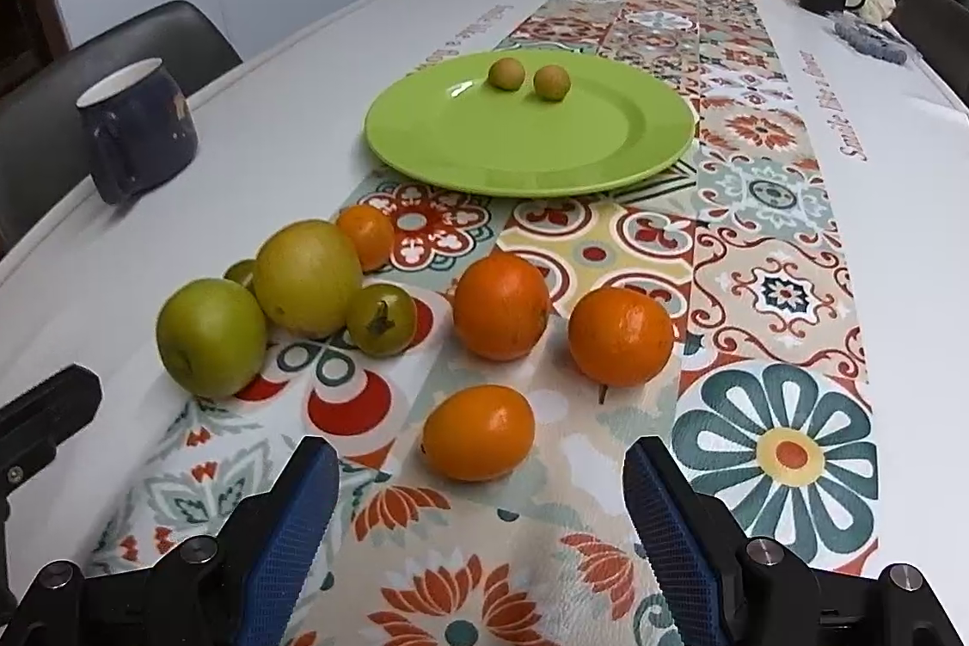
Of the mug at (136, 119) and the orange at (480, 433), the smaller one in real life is the orange.
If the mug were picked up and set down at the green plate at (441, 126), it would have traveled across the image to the right.
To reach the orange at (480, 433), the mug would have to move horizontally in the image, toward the right.
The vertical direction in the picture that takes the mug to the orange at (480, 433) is down.
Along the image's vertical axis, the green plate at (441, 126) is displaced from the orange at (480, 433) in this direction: up.
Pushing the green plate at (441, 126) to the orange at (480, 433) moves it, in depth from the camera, closer
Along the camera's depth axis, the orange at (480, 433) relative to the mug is closer.
